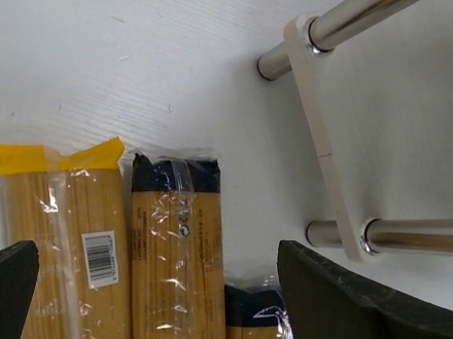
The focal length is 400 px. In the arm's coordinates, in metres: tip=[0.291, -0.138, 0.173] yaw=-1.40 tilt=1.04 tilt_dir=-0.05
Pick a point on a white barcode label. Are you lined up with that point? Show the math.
White barcode label: pixel (100, 242)
Spot straight below the gripper: (92, 250)
Offset right in the picture: about 0.006 m
Offset up in the picture: about 0.005 m
Picture right, in the arm's axes = (cos(yaw), sin(yaw)) = (cos(-1.40), sin(-1.40)) = (0.170, -0.985)
Picture up, in the arm's axes = (-sin(yaw), cos(yaw)) = (0.985, 0.170)
Move = offset right * picture right + offset up * picture up = 0.006 * (0.170, -0.985) + 0.005 * (0.985, 0.170) = (0.006, -0.005) m
Target = tip + move = (0.291, -0.138) + (0.006, -0.005) = (0.297, -0.143) m
Distance to move = sqrt(0.006^2 + (-0.005)^2) = 0.008 m
Lined up (within 0.02 m)? 0.008 < 0.02, so yes
